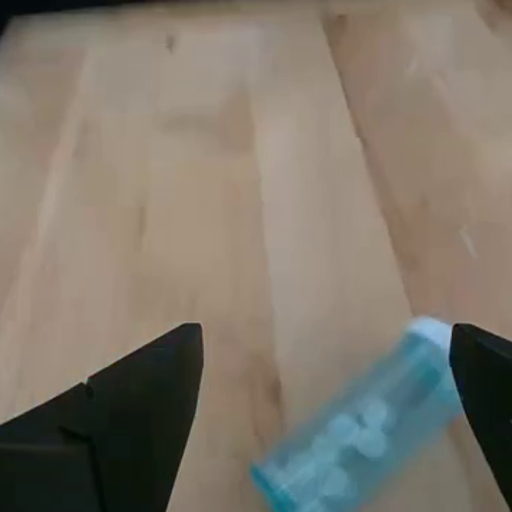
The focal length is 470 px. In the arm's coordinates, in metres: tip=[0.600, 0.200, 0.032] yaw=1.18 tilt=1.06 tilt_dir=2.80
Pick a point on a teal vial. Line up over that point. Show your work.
Teal vial: pixel (366, 428)
Where the gripper would land: (334, 398)
Gap right in the picture ≈ 0.008 m
Gap up in the picture ≈ -0.010 m
Picture right, in the arm's axes = (cos(yaw), sin(yaw)) = (cos(1.18), sin(1.18)) = (0.381, 0.925)
Picture up, in the arm's axes = (-sin(yaw), cos(yaw)) = (-0.925, 0.381)
Move = gap right × picture right + gap up × picture up = 0.008 × (0.381, 0.925) + (-0.010) × (-0.925, 0.381) = (0.012, 0.004) m
Target = tip + move = (0.600, 0.200) + (0.012, 0.004) = (0.612, 0.204) m
Distance to move = √(0.012² + 0.004²) = 0.013 m
Lined up before moving (within 0.02 m)? 0.013 < 0.02, so yes
